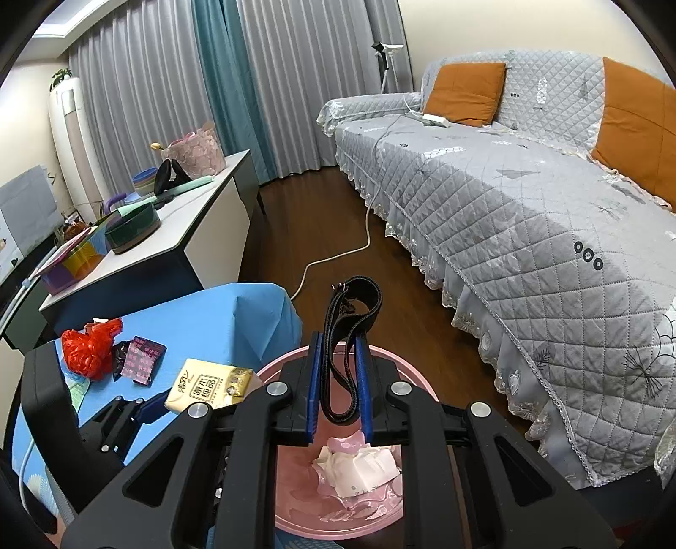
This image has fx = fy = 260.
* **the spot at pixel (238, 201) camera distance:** 87cm
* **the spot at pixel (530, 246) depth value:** 29cm
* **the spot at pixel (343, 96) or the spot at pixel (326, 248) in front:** The spot at pixel (326, 248)
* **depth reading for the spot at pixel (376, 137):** 83cm
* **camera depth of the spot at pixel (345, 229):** 118cm
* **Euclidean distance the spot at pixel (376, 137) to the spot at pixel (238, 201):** 55cm
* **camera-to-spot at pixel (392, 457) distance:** 39cm
